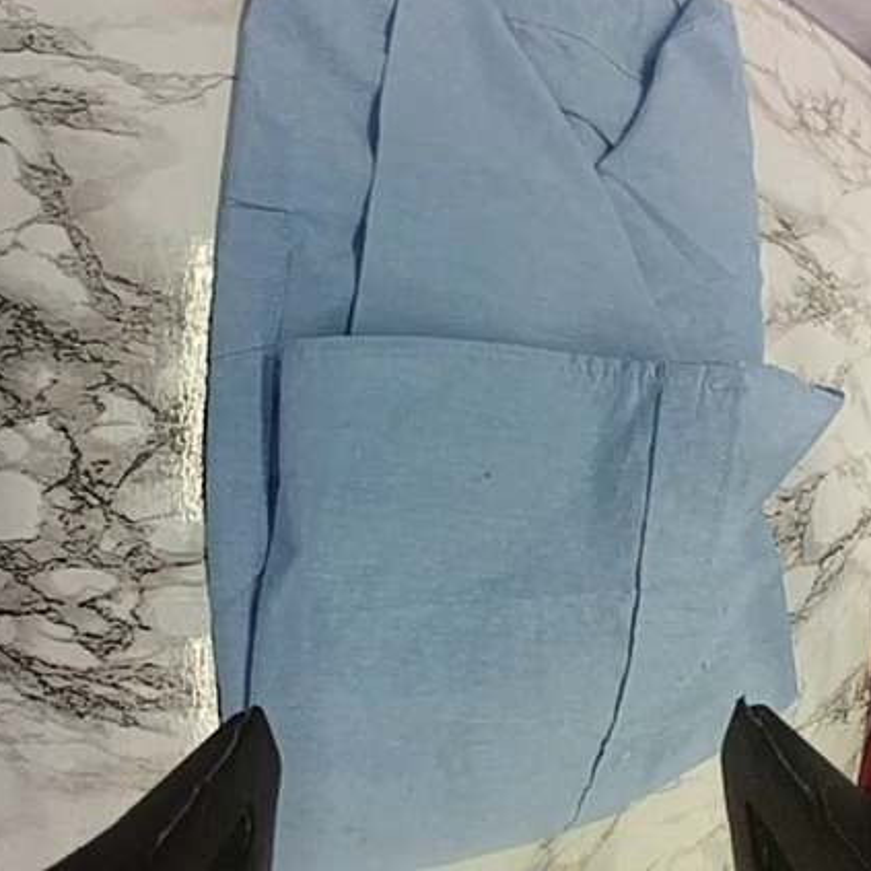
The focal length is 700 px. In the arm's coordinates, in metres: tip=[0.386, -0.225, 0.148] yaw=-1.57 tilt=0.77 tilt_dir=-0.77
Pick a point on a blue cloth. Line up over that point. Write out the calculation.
Blue cloth: pixel (503, 427)
Going straight down, the gripper lands at: (265, 595)
Offset right in the picture ≈ 0.083 m
Offset up in the picture ≈ 0.054 m
Picture right, in the arm's axes = (cos(yaw), sin(yaw)) = (cos(-1.57), sin(-1.57)) = (0.001, -1.000)
Picture up, in the arm's axes = (-sin(yaw), cos(yaw)) = (1.000, 0.001)
Move = offset right × picture right + offset up × picture up = 0.083 × (0.001, -1.000) + 0.054 × (1.000, 0.001) = (0.054, -0.083) m
Goal = tip + move = (0.386, -0.225) + (0.054, -0.083) = (0.440, -0.308) m
Length of the move = √(0.054² + (-0.083)²) = 0.099 m
Already lined up (within 0.02 m)? 0.099 ≥ 0.02, so no
